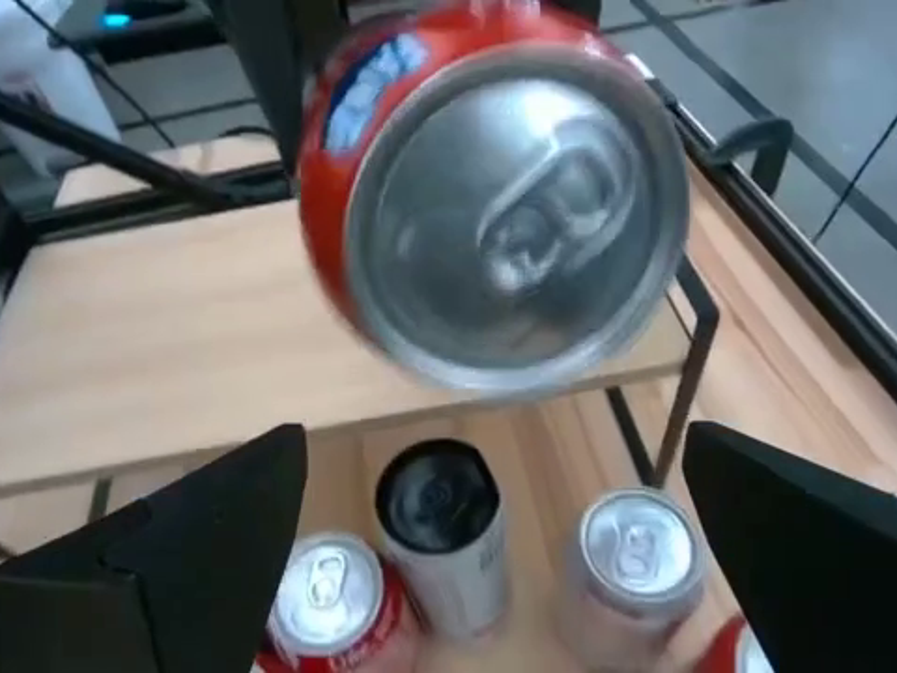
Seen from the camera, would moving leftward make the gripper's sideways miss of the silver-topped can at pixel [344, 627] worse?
no
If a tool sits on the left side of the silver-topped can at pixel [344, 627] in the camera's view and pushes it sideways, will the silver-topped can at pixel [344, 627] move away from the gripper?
no
